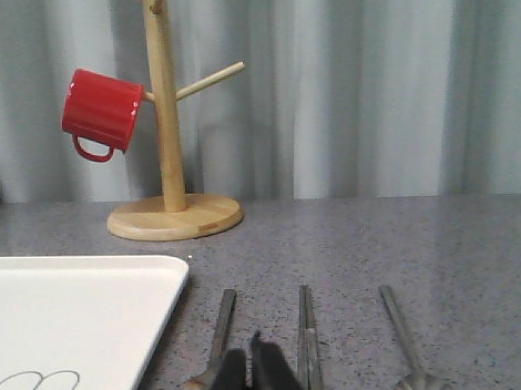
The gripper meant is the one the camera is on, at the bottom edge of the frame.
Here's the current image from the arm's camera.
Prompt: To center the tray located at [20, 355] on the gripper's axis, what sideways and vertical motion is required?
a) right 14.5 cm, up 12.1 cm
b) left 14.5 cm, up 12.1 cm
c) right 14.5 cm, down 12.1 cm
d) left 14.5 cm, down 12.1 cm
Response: d

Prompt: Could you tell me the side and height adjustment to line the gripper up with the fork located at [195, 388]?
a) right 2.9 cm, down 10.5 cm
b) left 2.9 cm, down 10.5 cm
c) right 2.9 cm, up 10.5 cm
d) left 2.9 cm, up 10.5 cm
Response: b

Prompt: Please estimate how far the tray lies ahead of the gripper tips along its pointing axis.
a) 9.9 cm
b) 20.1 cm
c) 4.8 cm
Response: b

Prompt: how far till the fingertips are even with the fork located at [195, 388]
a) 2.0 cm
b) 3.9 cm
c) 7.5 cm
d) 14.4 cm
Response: d

